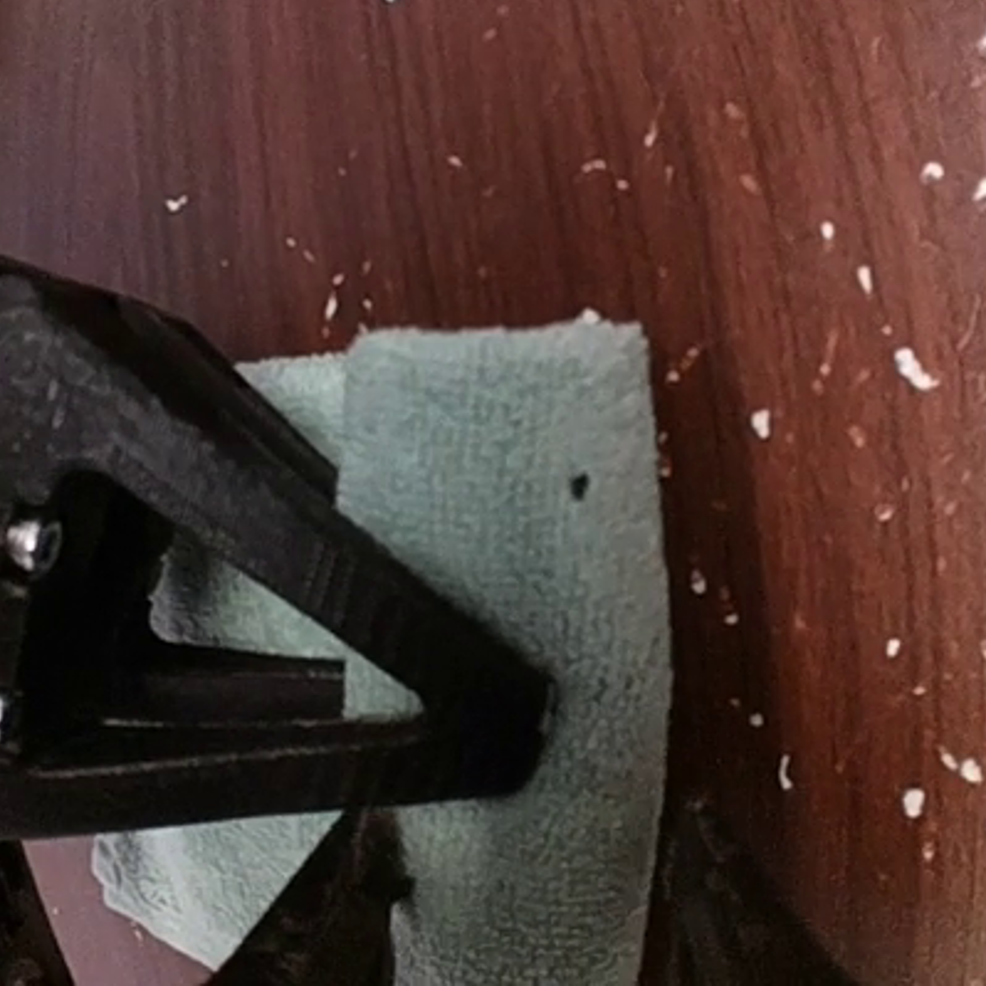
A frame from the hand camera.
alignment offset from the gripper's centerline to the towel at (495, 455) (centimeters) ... left: 0.4, then up: 4.4
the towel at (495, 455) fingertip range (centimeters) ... 4.9
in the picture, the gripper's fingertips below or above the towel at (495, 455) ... below
